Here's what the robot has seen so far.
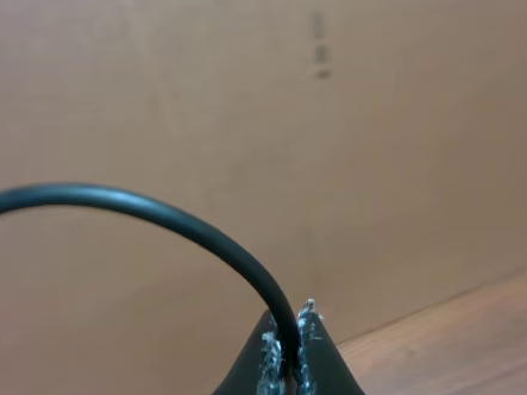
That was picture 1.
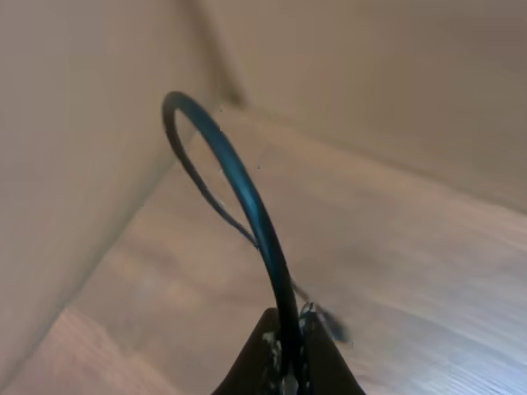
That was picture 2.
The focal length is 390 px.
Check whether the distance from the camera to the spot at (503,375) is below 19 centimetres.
no
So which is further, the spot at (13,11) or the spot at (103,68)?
the spot at (103,68)
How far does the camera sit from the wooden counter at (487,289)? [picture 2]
41.7 centimetres
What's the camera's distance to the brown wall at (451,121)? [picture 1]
54.0 centimetres
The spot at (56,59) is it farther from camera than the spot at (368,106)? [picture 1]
no
